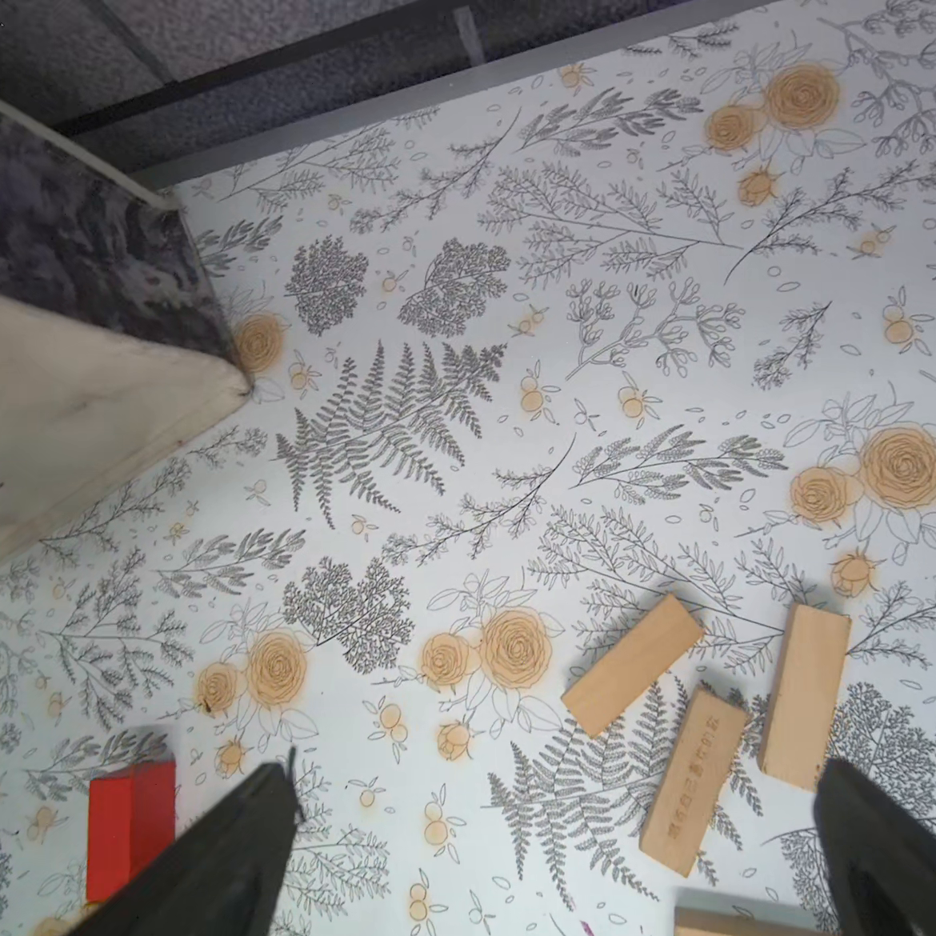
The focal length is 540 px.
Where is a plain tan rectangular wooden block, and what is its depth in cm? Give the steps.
Pixel: (664, 634)
Endpoints: (576, 719), (687, 612)
Apparent size = √((687 − 576)² + (719 − 612)²) = 154 px
Real size ≈ 7.5 cm
Depth = focal length × real size / apparent size = 540 × 7.5 / 154 = 26.3 cm
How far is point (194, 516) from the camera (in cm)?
35.0
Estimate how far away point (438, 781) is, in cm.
29.2
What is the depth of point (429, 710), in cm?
29.9
